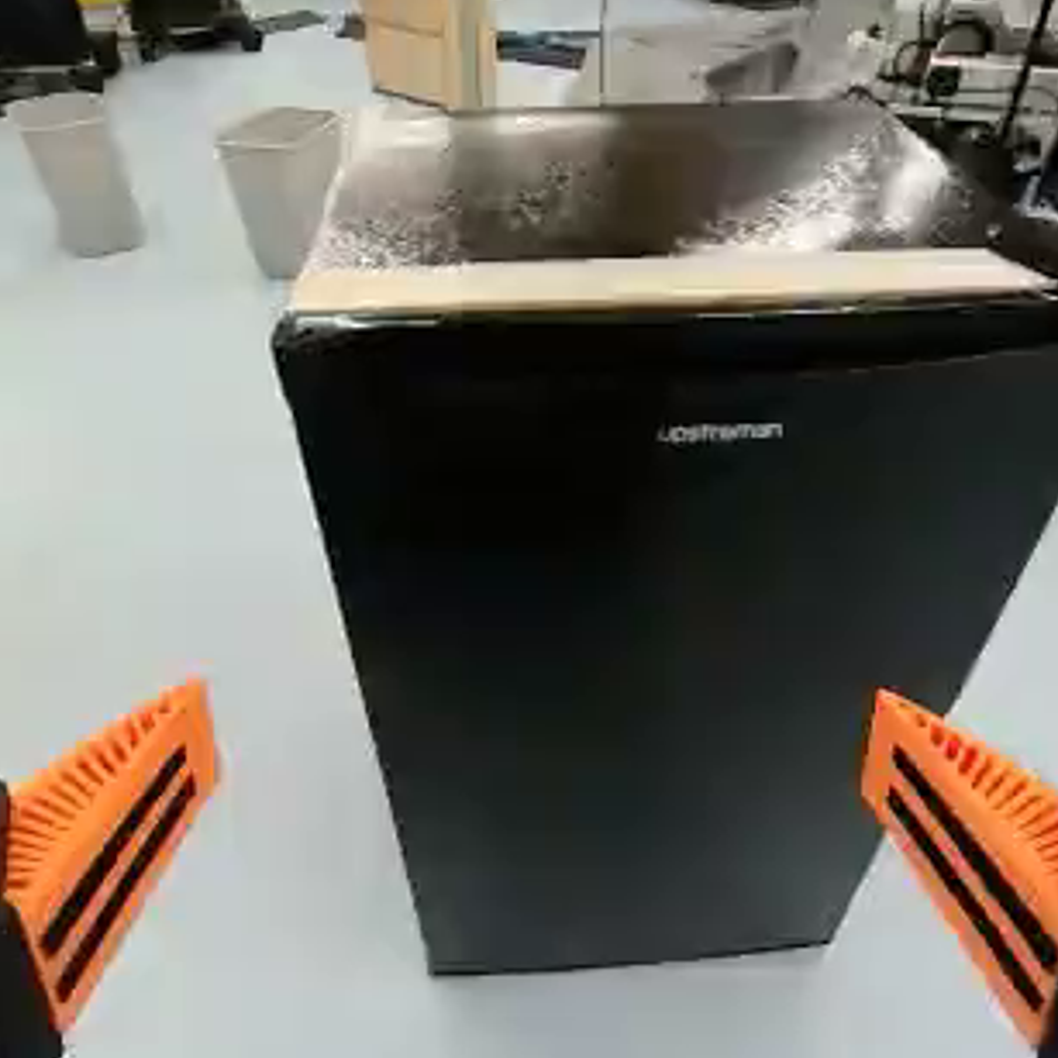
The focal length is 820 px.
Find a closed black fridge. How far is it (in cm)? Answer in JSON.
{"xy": [687, 597], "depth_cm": 55.1}
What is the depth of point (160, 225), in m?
2.625
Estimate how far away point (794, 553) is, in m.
0.532
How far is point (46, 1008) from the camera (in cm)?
11.8
